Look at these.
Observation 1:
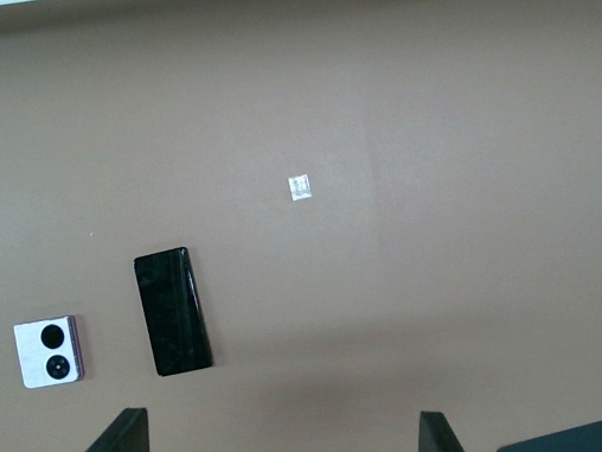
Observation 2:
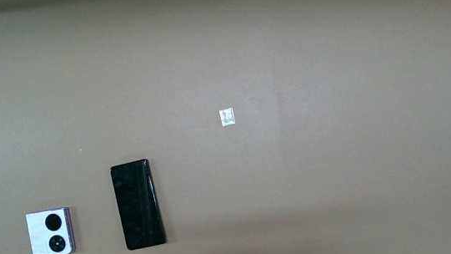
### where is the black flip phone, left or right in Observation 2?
Left.

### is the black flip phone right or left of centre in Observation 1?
Left.

